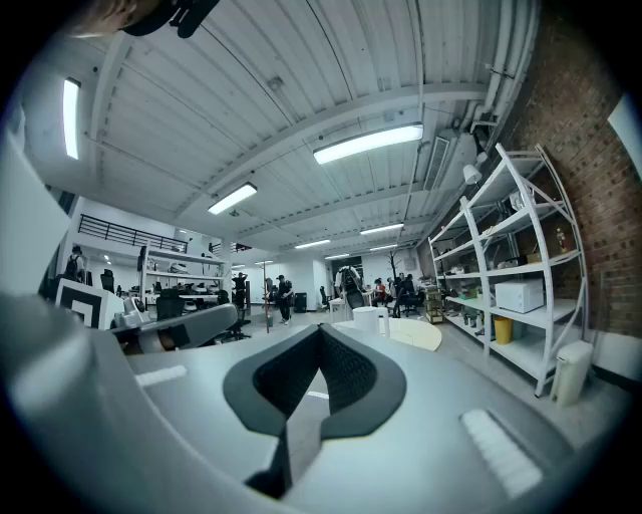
Find any table. Give the pixel, then the depth in meters.
(415, 332), 0.9 m
